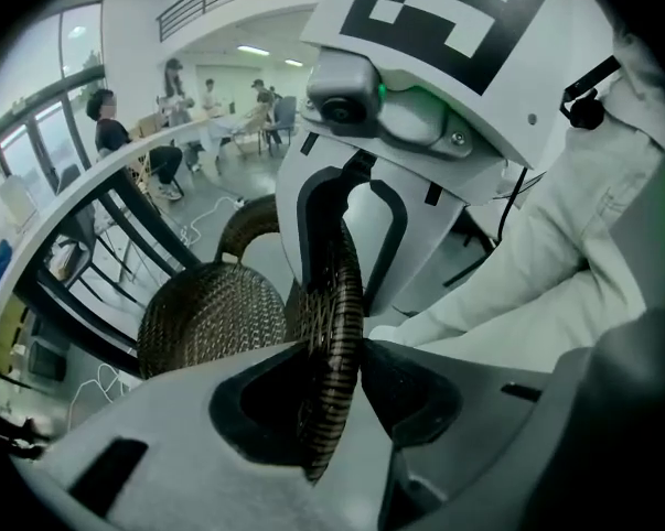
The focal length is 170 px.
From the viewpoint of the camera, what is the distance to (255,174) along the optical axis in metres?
1.716

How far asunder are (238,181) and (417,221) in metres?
2.102

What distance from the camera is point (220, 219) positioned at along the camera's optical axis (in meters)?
1.222

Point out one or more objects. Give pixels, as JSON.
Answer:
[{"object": "seat", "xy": [208, 318]}]

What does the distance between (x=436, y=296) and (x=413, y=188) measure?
1.180 meters

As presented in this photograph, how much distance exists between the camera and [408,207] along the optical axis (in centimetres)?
8.9

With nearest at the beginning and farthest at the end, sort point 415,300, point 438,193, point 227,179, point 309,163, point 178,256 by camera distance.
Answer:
point 438,193 → point 309,163 → point 178,256 → point 415,300 → point 227,179

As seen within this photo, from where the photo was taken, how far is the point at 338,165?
0.094m

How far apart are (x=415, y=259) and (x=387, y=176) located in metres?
0.053

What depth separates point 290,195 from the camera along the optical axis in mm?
111

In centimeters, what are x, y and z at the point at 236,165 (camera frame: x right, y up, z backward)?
(-129.3, 133.7, -184.4)

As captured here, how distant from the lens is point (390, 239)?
0.103 meters

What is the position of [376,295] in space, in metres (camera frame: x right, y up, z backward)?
(0.031, -0.022, -0.115)

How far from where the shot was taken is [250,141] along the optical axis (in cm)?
204.0

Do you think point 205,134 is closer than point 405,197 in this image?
No

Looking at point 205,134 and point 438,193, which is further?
point 205,134

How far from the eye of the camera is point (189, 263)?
19.47 inches

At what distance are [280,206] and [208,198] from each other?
1.864 meters
